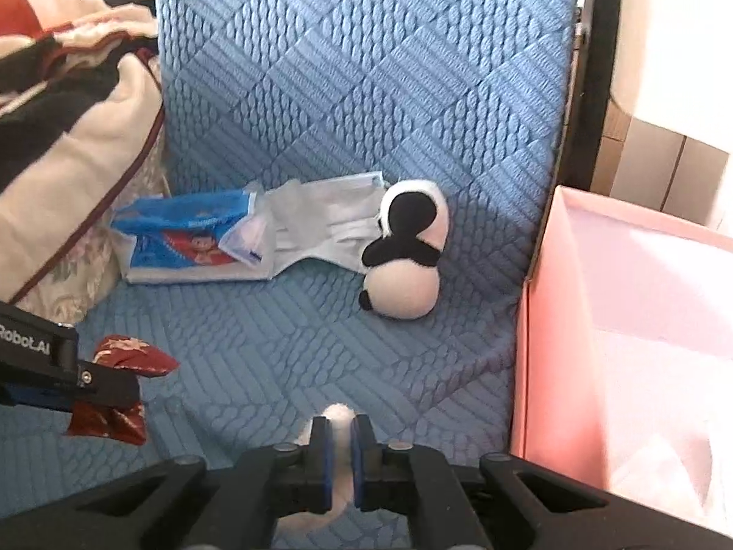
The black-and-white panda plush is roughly 5.2 cm across.
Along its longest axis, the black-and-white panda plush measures 10.5 cm.
